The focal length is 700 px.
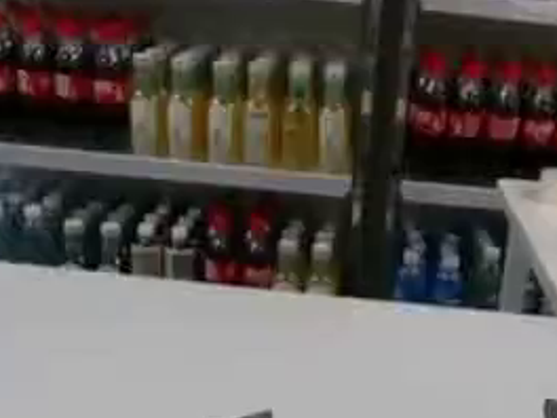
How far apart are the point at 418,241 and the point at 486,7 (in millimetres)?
499

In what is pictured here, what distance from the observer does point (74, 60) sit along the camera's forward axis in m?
1.433

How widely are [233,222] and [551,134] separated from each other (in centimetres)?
67.1

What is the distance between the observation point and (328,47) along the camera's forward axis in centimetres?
168.2

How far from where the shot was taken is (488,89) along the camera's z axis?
1.340 metres

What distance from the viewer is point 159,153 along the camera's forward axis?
144.0 cm

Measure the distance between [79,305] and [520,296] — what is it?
2.708 ft

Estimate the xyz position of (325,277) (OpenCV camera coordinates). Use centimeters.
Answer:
(10.1, 14.3, 145.1)

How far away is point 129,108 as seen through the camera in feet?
4.747

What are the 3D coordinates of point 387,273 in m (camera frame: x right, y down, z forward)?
(0.212, 0.125, 1.340)

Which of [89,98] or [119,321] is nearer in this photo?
[119,321]

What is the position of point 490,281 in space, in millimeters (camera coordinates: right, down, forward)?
(433, 147, 1378)

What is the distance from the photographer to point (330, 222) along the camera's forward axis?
5.191ft

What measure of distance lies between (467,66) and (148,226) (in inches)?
28.10

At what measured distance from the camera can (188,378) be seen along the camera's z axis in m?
0.492

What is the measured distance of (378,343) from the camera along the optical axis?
21.88 inches

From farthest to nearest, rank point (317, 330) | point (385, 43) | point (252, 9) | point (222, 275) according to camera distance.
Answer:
point (252, 9)
point (222, 275)
point (385, 43)
point (317, 330)

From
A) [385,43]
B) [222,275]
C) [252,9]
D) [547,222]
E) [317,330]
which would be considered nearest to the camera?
[317,330]

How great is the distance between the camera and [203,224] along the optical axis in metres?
1.526

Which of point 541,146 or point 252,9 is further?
point 252,9

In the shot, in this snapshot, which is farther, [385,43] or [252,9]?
[252,9]

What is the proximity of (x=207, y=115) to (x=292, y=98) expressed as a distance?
6.64 inches

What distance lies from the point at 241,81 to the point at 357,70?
0.746ft
